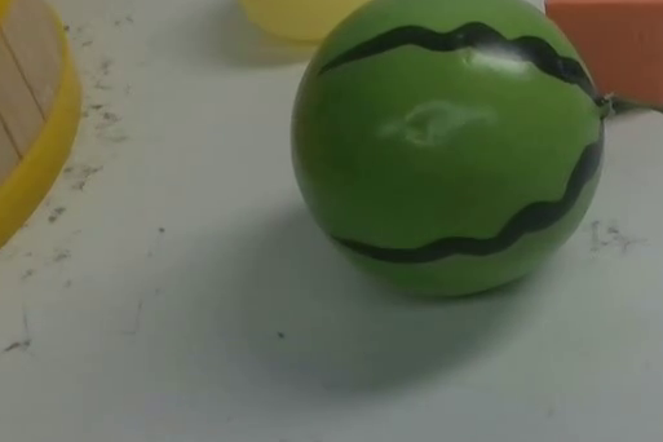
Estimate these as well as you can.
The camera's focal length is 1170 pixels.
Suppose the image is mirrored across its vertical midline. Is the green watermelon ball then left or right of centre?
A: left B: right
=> A
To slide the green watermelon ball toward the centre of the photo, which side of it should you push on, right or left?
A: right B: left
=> A
